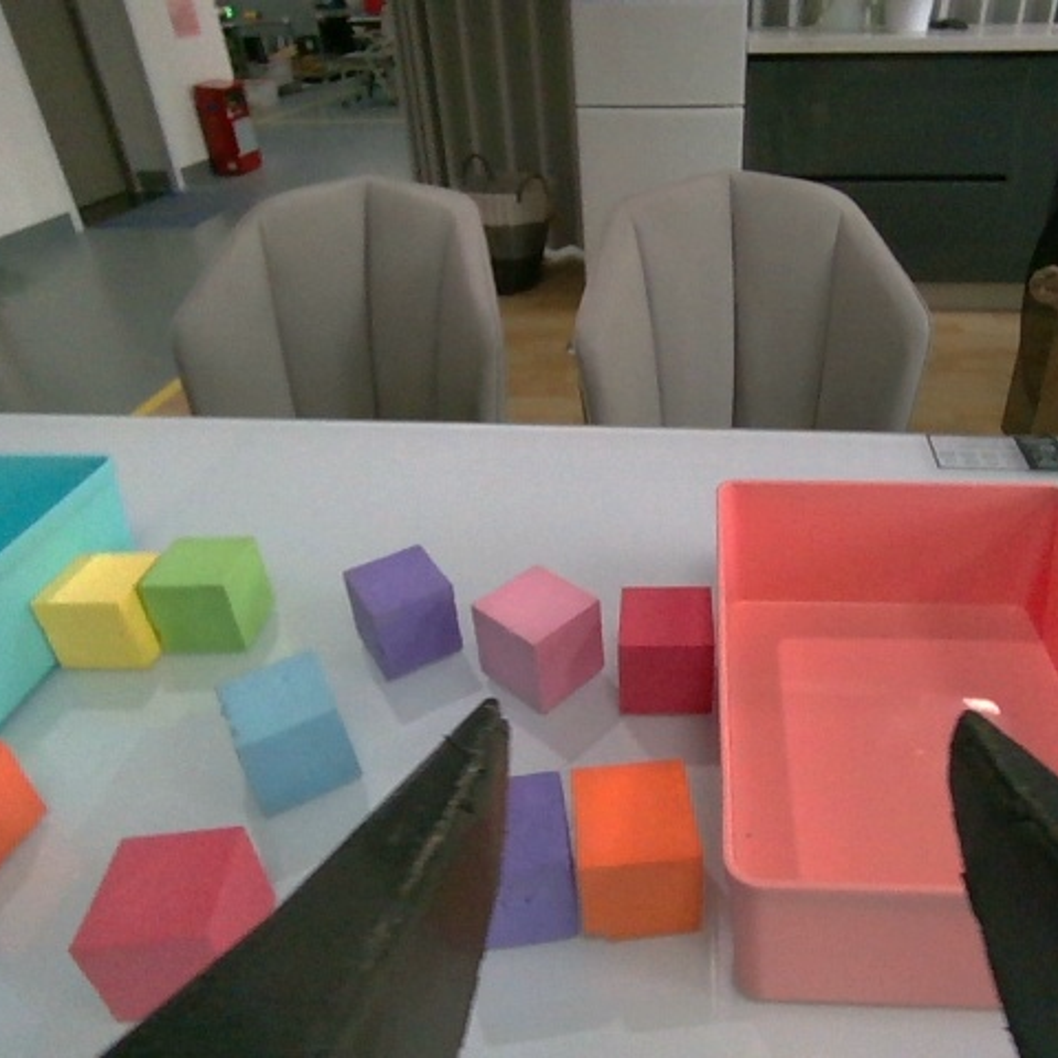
the orange cube located at (633, 810) width estimate: 59 millimetres
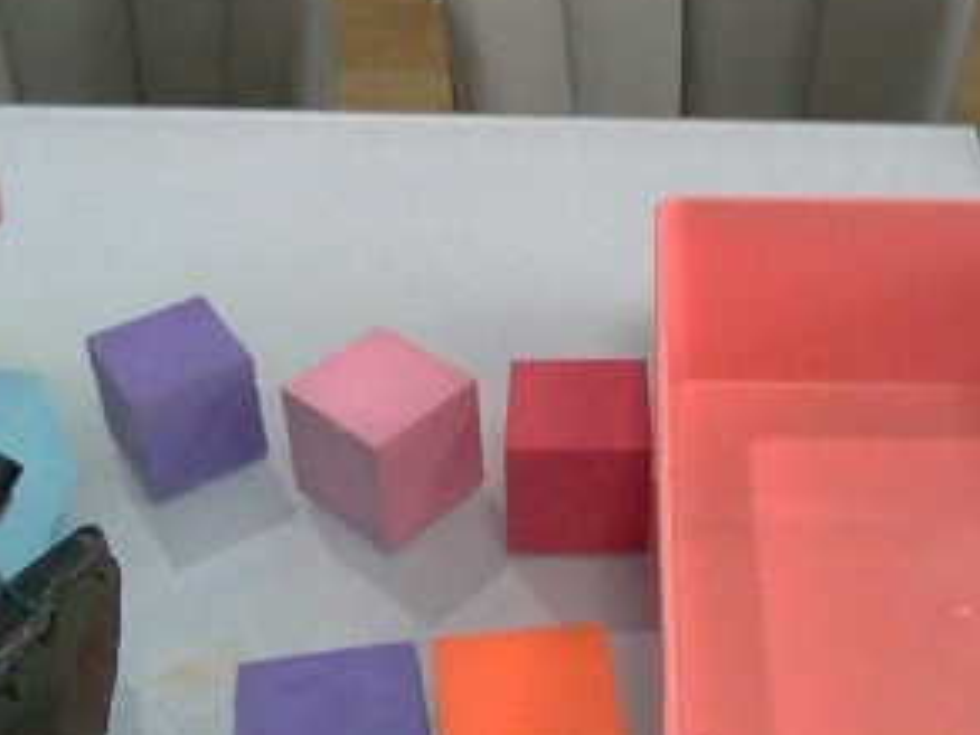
the purple cube located at (176, 374) width estimate: 70 millimetres
